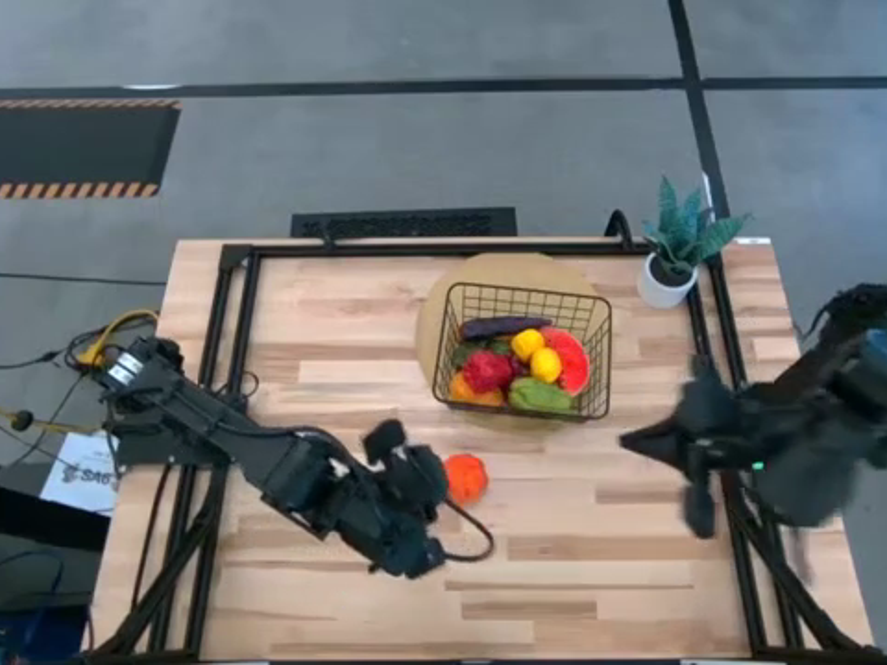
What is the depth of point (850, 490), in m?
0.43
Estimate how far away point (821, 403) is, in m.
0.48
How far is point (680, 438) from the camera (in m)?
0.60
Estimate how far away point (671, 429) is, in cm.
59.4
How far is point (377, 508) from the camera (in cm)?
57.1
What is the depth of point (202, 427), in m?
0.58
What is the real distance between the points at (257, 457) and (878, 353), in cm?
55.4
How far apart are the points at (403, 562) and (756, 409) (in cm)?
36.4
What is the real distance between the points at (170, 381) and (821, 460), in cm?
59.1
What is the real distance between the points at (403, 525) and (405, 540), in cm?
1.6
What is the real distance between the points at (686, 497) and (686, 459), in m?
0.05
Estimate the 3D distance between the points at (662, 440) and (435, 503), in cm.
29.1
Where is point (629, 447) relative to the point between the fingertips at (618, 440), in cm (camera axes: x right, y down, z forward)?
0.9, 0.6, -1.0
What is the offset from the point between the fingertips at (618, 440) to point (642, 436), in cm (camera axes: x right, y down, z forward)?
2.1, -0.7, -1.7
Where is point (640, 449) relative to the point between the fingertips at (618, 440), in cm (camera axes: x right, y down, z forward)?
1.7, 0.6, -2.2
